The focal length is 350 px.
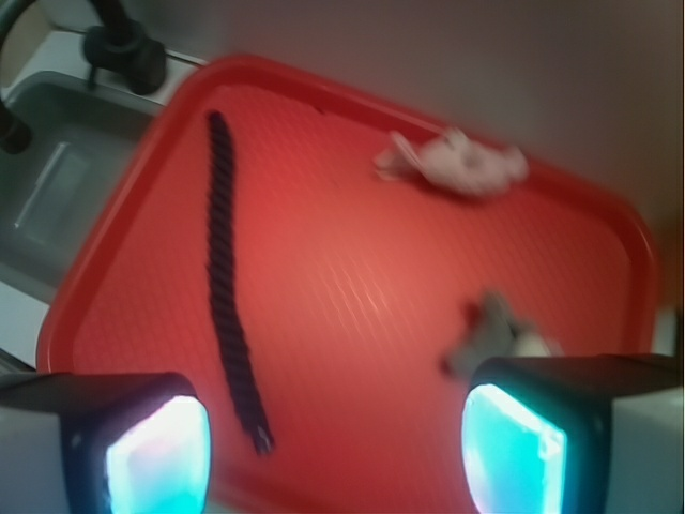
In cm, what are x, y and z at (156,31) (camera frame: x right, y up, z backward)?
(-14.9, 20.4, -29.5)

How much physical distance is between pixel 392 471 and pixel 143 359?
18.4 centimetres

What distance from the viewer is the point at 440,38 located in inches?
8.94

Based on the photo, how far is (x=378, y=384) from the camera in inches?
9.49

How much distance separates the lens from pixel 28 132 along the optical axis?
8.57 inches

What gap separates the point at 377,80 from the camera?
272mm

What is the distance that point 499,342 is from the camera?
8.89 inches

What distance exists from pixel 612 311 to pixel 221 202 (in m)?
0.317

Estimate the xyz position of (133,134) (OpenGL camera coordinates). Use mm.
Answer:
(-164, 109, -292)

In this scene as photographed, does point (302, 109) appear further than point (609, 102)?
Yes

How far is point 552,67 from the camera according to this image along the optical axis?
0.216 metres

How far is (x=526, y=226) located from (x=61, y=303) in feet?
1.139

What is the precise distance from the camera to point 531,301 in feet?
0.857

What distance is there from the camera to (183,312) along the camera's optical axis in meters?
0.246

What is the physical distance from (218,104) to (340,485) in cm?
30.0

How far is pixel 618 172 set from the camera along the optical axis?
25.8 cm

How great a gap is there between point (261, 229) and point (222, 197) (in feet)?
0.129

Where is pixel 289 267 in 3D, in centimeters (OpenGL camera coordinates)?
(-2.6, -0.4, -25.8)

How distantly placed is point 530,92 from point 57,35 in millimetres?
428

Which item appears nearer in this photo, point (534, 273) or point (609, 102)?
point (609, 102)
